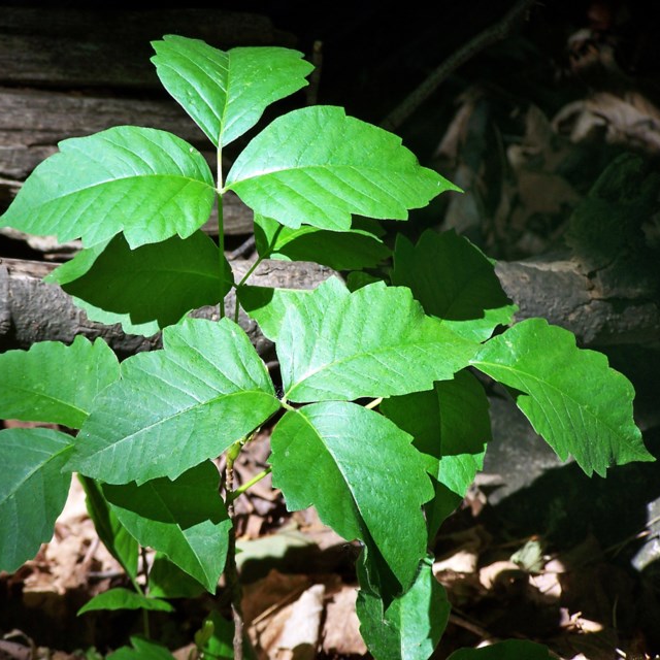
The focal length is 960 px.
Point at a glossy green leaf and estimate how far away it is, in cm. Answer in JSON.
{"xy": [331, 171], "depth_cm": 39.3}
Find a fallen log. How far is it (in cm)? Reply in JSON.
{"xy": [44, 311], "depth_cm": 53.1}
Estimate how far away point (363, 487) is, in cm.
35.7
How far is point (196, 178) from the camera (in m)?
0.400
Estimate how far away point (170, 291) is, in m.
0.431
